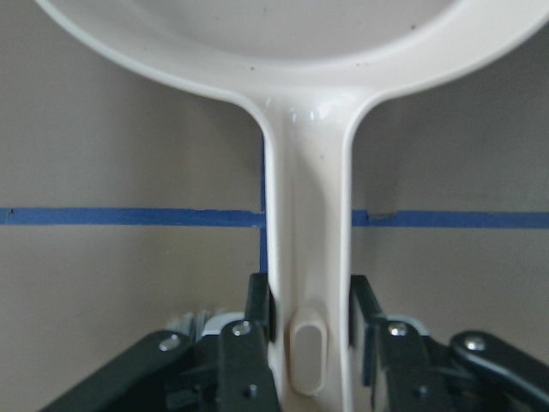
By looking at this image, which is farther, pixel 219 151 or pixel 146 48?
pixel 219 151

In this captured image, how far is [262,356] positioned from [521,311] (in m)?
0.206

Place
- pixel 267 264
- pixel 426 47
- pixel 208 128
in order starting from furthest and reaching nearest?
pixel 267 264, pixel 208 128, pixel 426 47

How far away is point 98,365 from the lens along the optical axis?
0.773 feet

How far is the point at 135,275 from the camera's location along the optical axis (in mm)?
222

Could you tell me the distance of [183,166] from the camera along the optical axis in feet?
0.681

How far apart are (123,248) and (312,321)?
0.120 meters

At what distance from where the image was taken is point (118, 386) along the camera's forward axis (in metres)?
0.087

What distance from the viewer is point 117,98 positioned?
198 millimetres

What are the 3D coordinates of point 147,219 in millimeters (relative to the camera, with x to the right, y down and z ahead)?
(-70, 8, 214)

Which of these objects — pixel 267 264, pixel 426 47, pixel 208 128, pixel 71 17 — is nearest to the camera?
pixel 71 17

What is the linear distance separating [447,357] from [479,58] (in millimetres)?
106

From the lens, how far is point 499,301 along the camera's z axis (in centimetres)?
23.3

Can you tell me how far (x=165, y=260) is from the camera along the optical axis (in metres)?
0.220

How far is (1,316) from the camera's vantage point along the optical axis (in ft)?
0.741

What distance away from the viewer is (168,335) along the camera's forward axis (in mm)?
104

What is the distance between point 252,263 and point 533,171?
16.1 centimetres

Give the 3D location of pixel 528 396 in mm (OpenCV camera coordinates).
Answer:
(56, 43, 89)

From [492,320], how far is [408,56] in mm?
165

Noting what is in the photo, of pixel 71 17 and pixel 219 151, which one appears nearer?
pixel 71 17

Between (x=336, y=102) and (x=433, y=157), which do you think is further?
(x=433, y=157)

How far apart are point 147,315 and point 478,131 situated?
0.208 metres

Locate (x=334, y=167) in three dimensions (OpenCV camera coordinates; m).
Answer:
(0.021, -0.014, 0.147)
